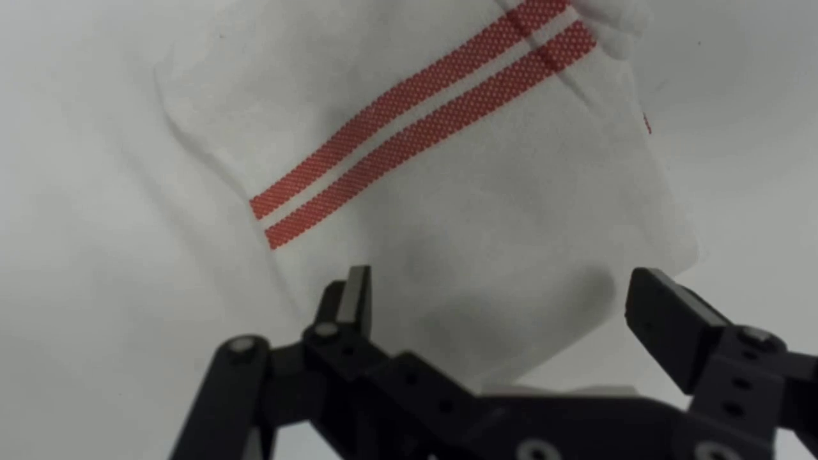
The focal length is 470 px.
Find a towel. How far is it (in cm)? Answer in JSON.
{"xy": [418, 128], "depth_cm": 18.1}
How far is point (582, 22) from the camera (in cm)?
16.3
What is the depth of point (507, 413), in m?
0.080
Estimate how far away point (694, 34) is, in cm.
18.0
